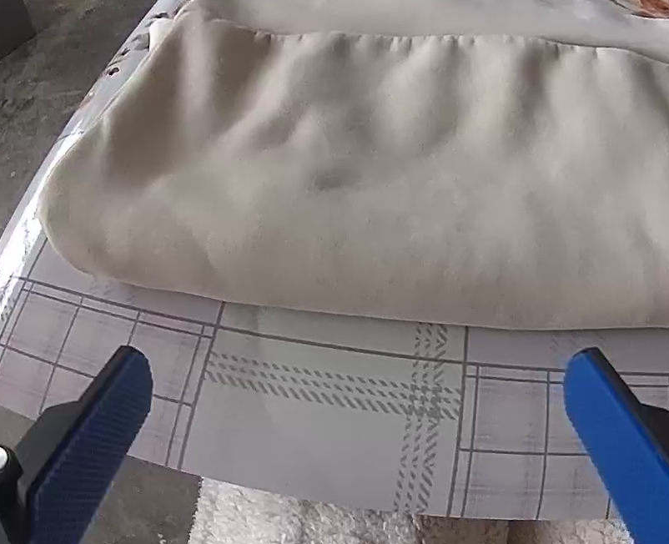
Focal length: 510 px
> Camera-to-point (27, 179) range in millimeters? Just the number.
881
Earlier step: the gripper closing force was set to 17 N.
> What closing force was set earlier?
17 N
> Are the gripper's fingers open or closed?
Open
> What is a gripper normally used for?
Grasping and holding objects
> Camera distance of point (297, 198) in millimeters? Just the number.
201
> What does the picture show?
A piece of cream fabric lies on a plaid-patterned surface, with two blue gripper fingers in the foreground.
